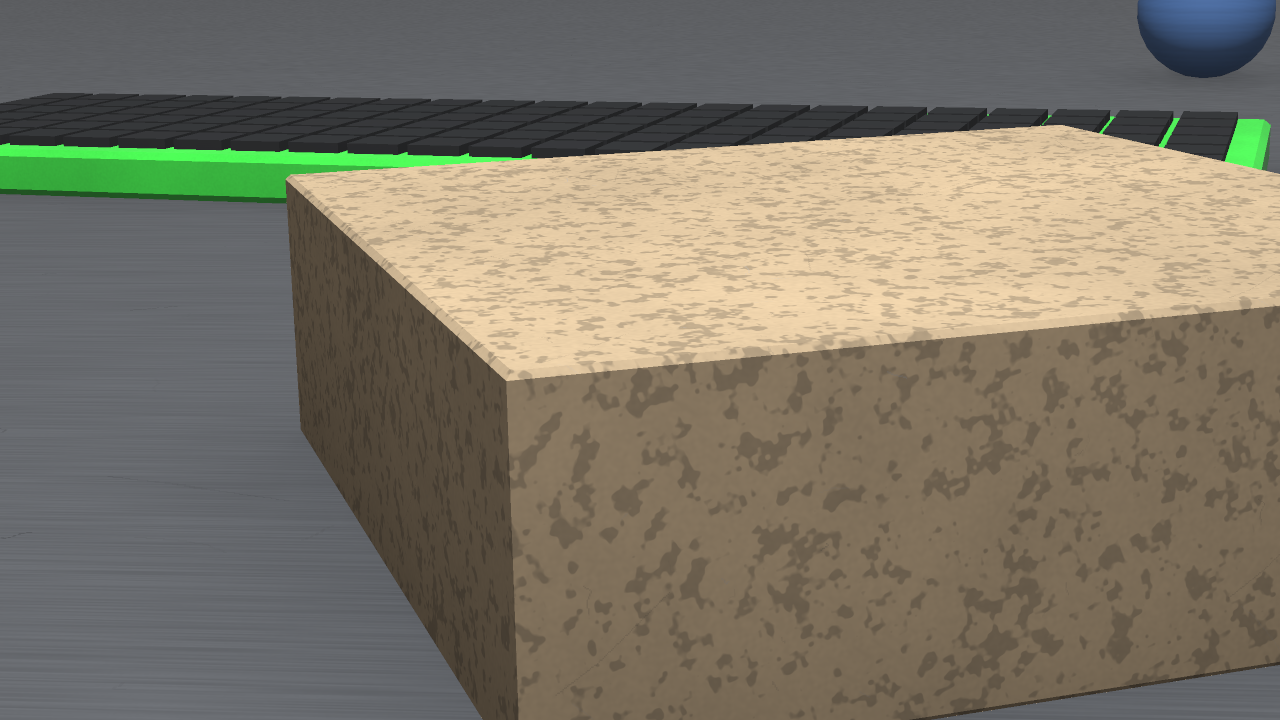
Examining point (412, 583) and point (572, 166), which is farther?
point (572, 166)

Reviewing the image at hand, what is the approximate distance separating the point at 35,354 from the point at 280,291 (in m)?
0.071

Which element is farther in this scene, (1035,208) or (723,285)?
(1035,208)

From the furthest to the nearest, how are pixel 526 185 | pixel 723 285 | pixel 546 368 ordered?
pixel 526 185, pixel 723 285, pixel 546 368

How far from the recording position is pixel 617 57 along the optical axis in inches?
40.39

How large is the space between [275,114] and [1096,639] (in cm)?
48.1

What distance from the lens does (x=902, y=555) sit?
225mm

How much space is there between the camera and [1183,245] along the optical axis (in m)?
0.266

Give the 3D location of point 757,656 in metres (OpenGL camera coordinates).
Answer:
(0.013, -0.032, -0.223)

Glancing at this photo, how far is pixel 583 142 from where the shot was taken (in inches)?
23.16

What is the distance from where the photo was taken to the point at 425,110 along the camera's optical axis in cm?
67.3

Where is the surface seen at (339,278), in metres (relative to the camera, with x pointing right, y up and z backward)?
(-0.044, 0.012, -0.300)

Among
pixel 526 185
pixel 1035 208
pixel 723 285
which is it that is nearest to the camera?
pixel 723 285

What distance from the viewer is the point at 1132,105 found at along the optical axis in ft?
2.588

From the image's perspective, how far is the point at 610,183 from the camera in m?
0.327

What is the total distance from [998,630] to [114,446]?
0.578 feet

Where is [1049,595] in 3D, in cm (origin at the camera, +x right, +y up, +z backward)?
(4.6, -2.7, -23.2)

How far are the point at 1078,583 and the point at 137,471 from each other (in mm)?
166

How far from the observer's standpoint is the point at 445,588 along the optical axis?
24.6 cm

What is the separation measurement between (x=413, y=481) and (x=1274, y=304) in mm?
106

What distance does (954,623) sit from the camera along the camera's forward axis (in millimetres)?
229

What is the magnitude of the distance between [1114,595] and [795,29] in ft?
3.152

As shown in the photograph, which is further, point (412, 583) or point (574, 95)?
point (574, 95)
